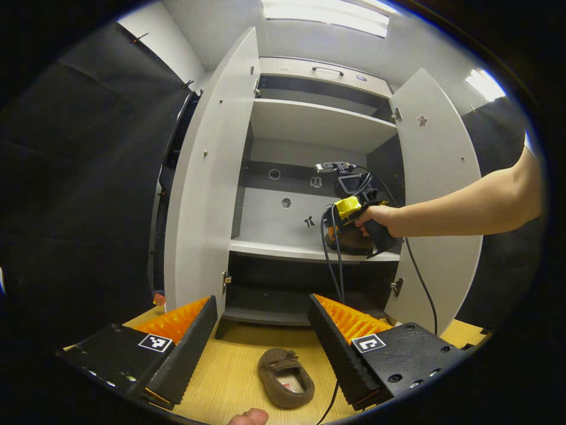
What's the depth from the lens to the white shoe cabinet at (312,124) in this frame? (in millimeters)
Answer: 543 mm or so.
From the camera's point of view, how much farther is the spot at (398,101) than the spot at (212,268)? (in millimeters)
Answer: Looks like 130 mm.
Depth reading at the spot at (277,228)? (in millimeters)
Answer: Looks like 672 mm.
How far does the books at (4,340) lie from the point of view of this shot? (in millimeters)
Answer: I can't find the books in this picture.
